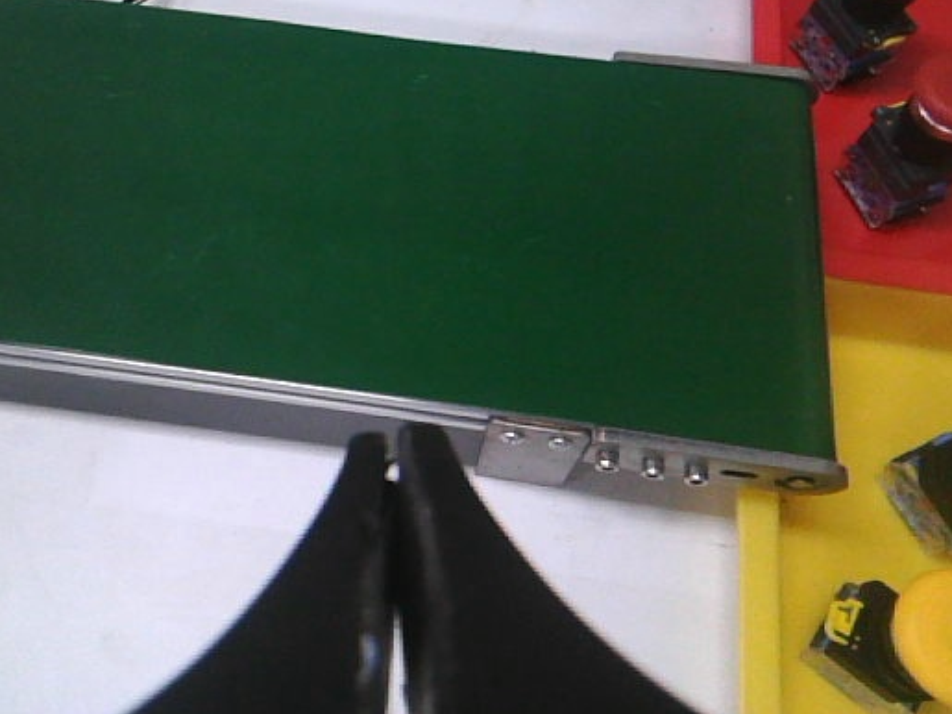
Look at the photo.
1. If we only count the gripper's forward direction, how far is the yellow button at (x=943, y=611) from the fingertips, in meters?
0.111 meters
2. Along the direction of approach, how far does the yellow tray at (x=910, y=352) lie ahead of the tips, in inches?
9.4 inches
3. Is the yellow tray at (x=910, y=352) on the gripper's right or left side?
right
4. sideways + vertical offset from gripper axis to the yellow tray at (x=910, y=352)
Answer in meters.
0.205 meters to the right, then 0.098 meters down
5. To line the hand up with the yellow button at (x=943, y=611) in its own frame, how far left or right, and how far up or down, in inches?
6.0 inches to the right, then 4.5 inches down
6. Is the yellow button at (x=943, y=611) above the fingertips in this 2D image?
no
